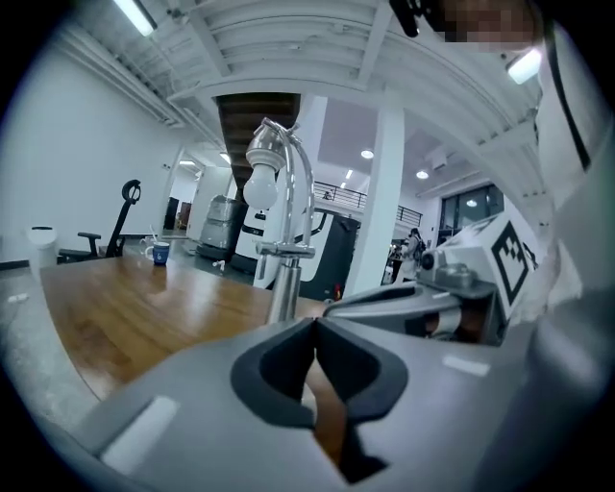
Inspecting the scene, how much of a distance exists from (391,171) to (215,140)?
325.4 centimetres

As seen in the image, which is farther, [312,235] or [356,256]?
[312,235]

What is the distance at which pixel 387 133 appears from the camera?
3.060ft

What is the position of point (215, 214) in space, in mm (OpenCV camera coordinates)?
(-1482, -484, 2012)

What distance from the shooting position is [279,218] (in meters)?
1.219

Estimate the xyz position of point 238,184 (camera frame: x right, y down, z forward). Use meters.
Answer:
(-1.466, -1.268, 2.666)

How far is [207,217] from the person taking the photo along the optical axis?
79.30 inches

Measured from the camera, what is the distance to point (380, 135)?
1016 millimetres

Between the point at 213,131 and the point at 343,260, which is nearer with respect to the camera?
the point at 343,260

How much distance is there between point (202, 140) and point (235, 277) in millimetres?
3183

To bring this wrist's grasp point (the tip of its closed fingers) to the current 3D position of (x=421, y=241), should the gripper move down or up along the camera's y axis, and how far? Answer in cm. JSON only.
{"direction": "up", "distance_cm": 12.7}

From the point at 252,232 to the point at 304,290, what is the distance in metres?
1.042

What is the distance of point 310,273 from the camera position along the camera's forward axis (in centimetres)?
139.5

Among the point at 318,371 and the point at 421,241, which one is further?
the point at 421,241

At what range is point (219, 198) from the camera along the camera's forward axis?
201.8 cm

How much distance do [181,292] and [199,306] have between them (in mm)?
100

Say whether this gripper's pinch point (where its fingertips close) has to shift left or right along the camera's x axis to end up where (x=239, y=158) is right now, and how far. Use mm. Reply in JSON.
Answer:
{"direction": "left", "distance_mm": 1269}

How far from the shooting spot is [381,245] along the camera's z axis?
961 mm

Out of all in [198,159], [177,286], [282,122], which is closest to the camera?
[177,286]

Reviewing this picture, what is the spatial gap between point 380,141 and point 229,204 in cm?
211.8

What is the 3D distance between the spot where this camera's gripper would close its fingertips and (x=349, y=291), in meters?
1.036

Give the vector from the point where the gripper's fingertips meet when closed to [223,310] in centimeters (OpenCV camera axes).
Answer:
(-25.6, 13.4, 24.7)

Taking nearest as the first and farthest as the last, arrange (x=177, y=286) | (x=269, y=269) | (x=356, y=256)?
(x=177, y=286) < (x=356, y=256) < (x=269, y=269)

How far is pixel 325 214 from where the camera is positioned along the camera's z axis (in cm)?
140.9

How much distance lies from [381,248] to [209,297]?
3.329 ft

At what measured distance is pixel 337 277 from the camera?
136.7 centimetres

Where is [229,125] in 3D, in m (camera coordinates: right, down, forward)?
(-1.282, -1.908, 1.718)
